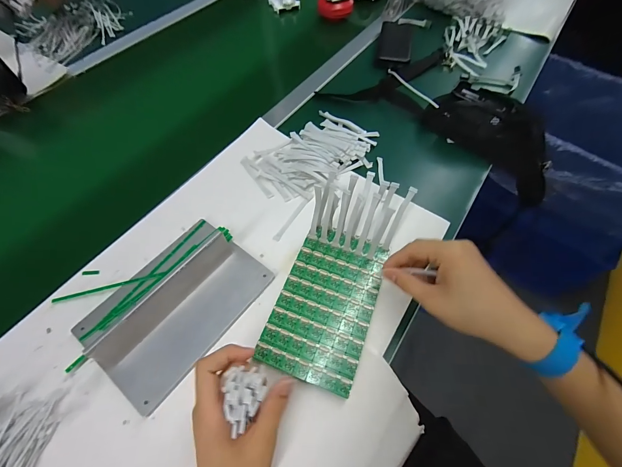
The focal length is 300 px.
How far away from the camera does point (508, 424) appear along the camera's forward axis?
2.234 feet

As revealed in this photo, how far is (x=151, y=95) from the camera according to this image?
0.718 m

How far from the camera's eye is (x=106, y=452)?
0.291 m

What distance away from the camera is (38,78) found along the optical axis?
62.3 centimetres

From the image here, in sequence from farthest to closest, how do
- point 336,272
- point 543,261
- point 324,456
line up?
point 543,261 → point 336,272 → point 324,456

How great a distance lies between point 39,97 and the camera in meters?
0.598

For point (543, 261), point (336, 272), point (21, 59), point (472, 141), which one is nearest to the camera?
point (336, 272)

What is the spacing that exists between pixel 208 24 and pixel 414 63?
56.5 centimetres

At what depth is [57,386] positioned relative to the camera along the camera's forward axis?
319 mm

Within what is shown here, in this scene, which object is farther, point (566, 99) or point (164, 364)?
point (566, 99)

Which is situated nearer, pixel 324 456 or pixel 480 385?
pixel 324 456

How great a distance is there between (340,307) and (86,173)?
2.171 feet

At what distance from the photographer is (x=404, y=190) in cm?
60.2

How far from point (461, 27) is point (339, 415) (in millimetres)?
870

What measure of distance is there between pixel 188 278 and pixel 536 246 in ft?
3.783

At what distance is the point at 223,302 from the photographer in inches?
14.49

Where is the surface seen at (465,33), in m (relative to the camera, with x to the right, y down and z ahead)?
(0.370, -0.477, 0.715)

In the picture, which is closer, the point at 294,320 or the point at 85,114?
the point at 294,320

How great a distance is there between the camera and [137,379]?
12.48 inches

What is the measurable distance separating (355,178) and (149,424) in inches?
16.53

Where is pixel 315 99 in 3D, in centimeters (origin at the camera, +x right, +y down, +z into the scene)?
(0.8, -25.9, 58.0)

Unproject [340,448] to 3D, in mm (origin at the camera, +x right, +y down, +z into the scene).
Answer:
(31, 220, 307)

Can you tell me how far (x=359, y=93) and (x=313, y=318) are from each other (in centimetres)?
45.4
